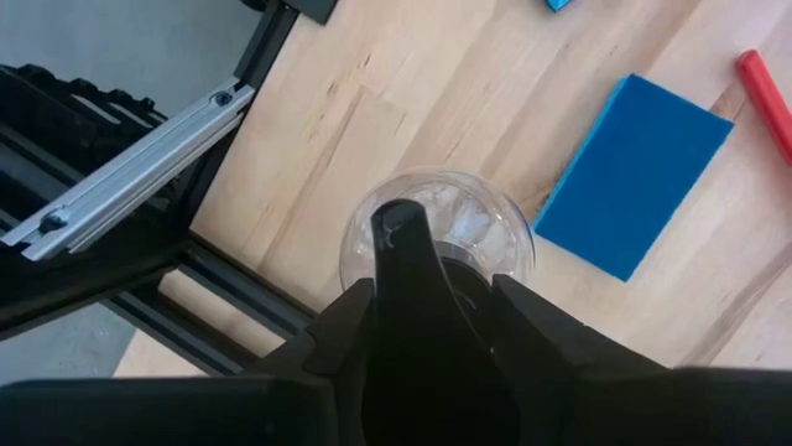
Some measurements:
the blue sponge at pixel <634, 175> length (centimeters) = 10.3
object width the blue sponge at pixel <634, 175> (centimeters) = 6.4
